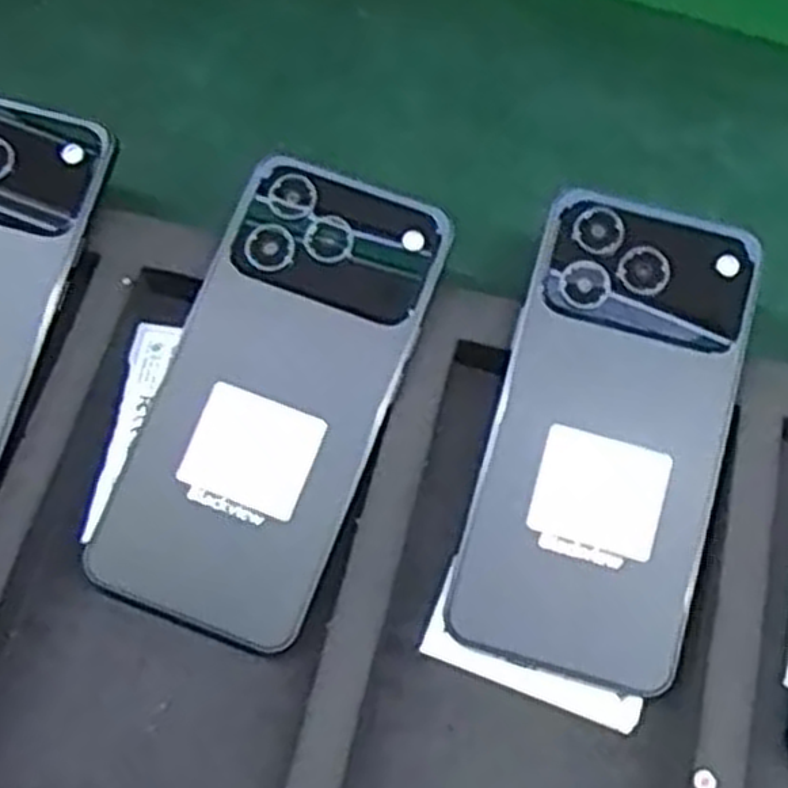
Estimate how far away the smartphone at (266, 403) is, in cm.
35.2
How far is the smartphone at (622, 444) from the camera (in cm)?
34.9
